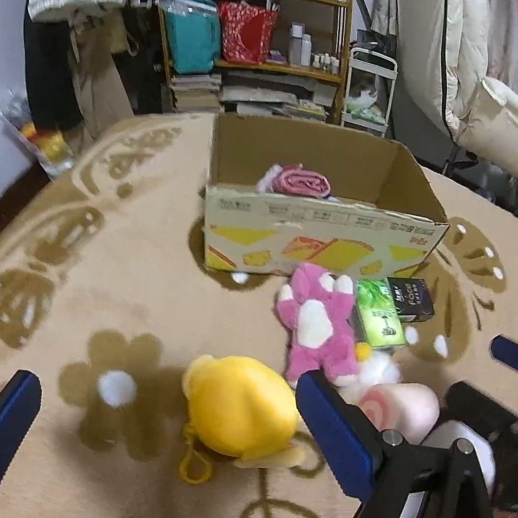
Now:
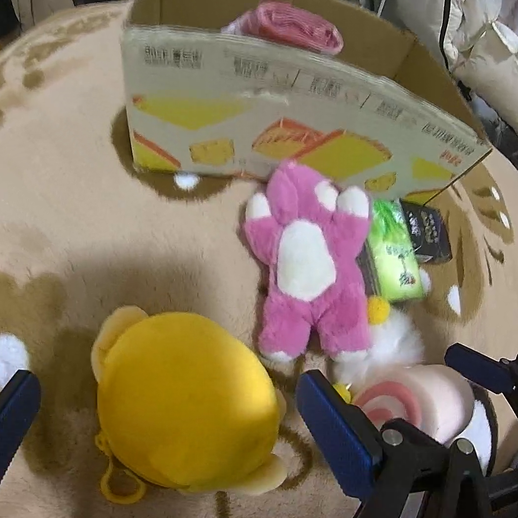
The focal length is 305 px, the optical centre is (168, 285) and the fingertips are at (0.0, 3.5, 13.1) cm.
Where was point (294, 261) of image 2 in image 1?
[307, 325]
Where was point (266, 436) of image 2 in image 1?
[290, 428]
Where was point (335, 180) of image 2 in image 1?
[333, 271]
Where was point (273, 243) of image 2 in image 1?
[295, 315]
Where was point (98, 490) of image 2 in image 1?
[177, 473]
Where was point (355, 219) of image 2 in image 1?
[343, 295]
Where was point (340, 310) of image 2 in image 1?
[335, 351]
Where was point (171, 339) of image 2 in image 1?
[234, 368]
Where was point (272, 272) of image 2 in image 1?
[294, 333]
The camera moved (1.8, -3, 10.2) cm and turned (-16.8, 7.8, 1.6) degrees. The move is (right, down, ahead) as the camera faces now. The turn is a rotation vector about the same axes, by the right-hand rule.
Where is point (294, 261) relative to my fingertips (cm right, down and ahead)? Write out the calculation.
Same point in image 1: (307, 325)
Lens distortion: too large to triangulate
Estimated depth: about 15.0 cm
Right of the camera: about 6.6 cm
Down from the camera: about -1.2 cm
Offset = (right, down, depth) - fingertips = (6.6, -1.2, 15.0) - (0.0, 3.5, 13.1) = (6.6, -4.7, 1.9) cm
Between the fingers? no
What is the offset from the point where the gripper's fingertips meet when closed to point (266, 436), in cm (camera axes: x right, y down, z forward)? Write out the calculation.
Same point in image 1: (290, 428)
Lens distortion: large, but it has little effect on this depth
With the camera's turn undone = (290, 428) rotated by (16.8, -7.8, -1.6) degrees = (238, 324)
Parallax in y = 324 - 436 = -112 px
Pixels from centre = 324 - 285 = 39 px
Depth = (focal length * move down - pixels from centre * move ahead) / parallax = (305 * (-3) - 39 * 10.2) / (-112) = (-915 - 397.8) / (-112) = -1312.8 / (-112) = 11.7 cm
Right of the camera: about 4.3 cm
Down from the camera: about 6.6 cm
Offset = (right, down, depth) - fingertips = (4.3, 6.6, 11.7) - (0.0, 3.5, 13.1) = (4.3, 3.1, -1.4) cm
Between the fingers? no
